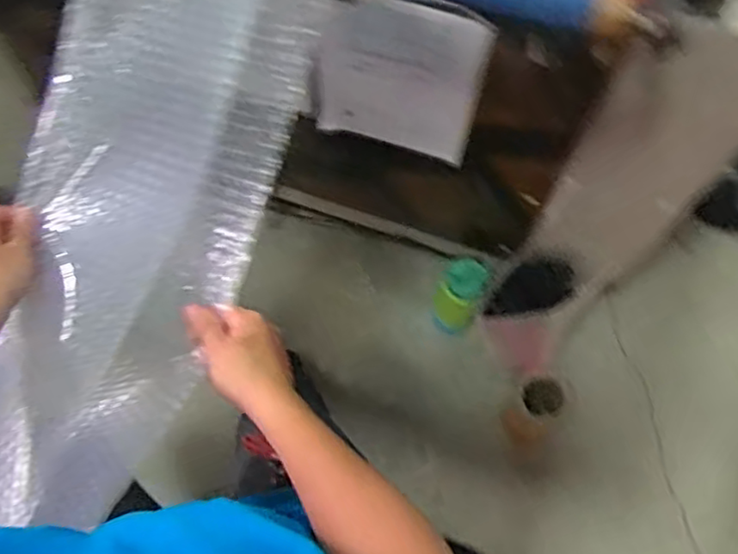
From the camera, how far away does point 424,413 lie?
4.280 feet

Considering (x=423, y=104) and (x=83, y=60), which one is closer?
(x=83, y=60)

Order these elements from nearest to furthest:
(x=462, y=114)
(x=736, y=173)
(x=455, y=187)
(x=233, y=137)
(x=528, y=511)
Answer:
(x=233, y=137) < (x=462, y=114) < (x=455, y=187) < (x=528, y=511) < (x=736, y=173)

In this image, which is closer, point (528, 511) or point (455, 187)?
point (455, 187)

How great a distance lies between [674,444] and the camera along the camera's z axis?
1.271m

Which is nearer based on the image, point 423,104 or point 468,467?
point 423,104

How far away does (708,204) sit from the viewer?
1.426 m

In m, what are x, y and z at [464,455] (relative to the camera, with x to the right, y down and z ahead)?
(0.180, 0.338, 1.283)

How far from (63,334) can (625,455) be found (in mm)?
1005

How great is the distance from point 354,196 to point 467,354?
37.3 centimetres

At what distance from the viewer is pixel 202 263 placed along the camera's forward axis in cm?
58.0

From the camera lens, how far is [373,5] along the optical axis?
759mm

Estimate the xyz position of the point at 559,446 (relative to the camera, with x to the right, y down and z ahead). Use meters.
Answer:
(0.350, 0.312, 1.247)

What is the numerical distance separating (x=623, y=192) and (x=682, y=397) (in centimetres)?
56.8

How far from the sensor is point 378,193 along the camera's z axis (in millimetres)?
1208

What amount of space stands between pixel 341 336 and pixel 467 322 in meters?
0.248

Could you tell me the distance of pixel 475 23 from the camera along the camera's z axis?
0.746m

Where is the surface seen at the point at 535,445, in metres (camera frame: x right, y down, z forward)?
(0.310, 0.313, 1.261)

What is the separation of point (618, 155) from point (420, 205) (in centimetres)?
37.6

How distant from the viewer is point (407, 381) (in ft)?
4.324

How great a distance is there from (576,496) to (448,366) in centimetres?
32.7

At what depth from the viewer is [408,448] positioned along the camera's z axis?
1.295m

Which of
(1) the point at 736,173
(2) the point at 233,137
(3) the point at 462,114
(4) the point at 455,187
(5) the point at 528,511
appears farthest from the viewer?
(1) the point at 736,173
